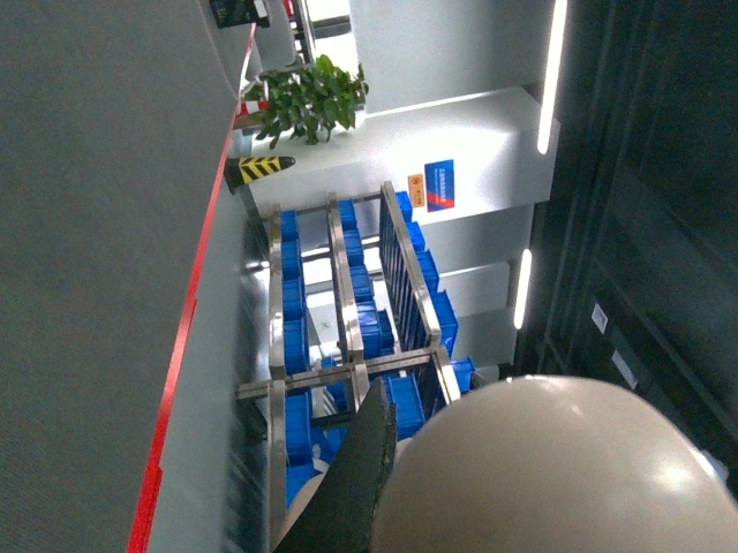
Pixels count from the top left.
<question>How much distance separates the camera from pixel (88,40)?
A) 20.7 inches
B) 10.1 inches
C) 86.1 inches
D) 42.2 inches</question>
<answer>A</answer>
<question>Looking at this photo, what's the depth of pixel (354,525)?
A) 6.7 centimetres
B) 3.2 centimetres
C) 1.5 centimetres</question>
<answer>A</answer>
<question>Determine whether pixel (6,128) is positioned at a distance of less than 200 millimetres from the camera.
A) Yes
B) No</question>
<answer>B</answer>
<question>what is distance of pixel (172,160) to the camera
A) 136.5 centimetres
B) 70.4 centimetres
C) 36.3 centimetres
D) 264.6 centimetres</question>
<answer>B</answer>
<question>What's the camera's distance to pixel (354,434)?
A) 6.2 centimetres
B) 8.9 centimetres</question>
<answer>B</answer>
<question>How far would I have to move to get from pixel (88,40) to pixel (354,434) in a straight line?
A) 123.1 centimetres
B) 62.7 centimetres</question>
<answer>B</answer>
